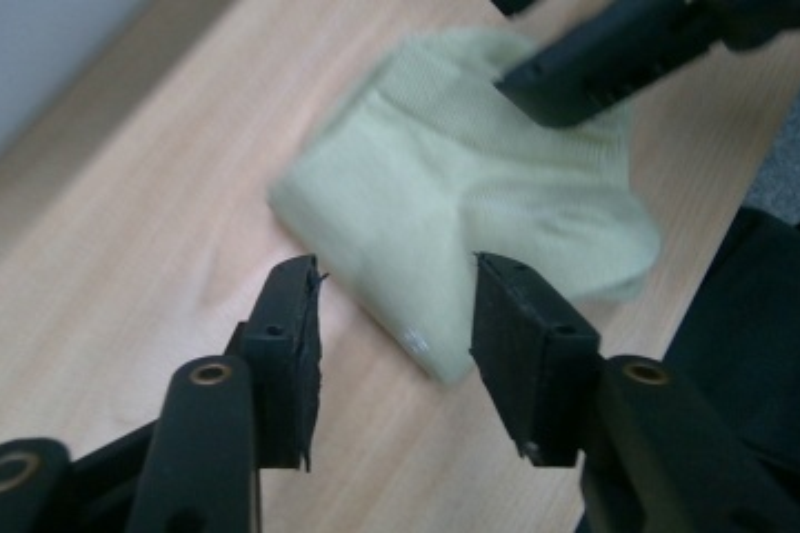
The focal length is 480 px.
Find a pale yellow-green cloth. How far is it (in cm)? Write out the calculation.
Position in the image: (430, 180)
Opposite edges: (367, 79), (580, 297)
Apparent size = sqrt((580 - 367)^2 + (297 - 79)^2) = 305 px
Real size: about 9.8 cm
Distance = focal length * real size / apparent size = 480 * 9.8 / 305 = 15.4 cm
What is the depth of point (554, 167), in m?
0.15
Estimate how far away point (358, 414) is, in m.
0.14
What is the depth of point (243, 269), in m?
0.15
